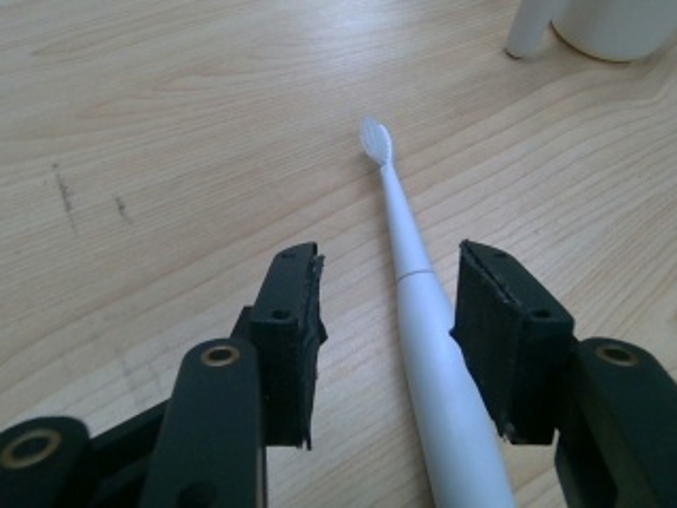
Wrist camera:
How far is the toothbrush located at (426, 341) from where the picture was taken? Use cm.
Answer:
16.4
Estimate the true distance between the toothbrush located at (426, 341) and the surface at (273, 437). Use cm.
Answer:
9.5
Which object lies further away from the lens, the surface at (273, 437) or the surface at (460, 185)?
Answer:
surface at (460, 185)
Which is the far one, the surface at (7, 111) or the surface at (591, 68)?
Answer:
surface at (591, 68)
